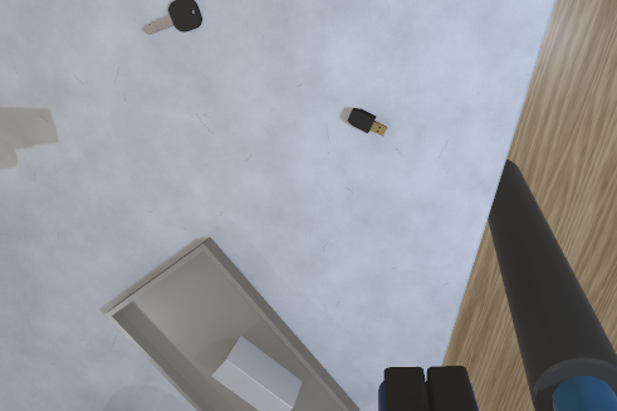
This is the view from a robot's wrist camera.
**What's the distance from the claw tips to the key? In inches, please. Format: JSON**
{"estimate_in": 14.7}

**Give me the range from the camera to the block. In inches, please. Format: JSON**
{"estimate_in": 18.4}

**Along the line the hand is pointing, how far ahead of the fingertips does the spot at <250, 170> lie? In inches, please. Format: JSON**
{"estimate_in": 12.4}

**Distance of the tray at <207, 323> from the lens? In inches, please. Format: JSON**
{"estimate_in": 19.5}

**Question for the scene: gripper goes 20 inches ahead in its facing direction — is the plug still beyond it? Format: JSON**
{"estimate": false}

